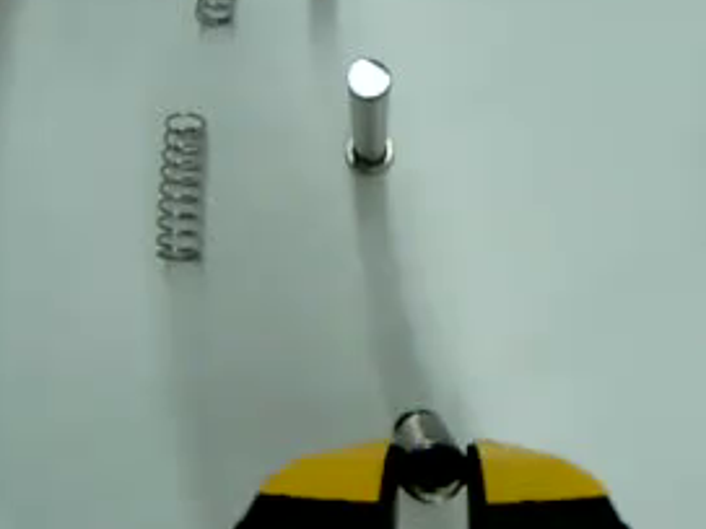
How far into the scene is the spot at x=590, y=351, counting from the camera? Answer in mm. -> It's roughly 182 mm from the lens.
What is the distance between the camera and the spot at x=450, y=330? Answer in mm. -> 185 mm or so.
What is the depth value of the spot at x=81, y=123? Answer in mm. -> Approximately 202 mm.
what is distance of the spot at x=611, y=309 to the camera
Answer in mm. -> Approximately 184 mm.
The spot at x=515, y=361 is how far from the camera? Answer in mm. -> 182 mm.
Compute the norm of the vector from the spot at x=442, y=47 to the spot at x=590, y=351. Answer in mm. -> The distance is about 130 mm.
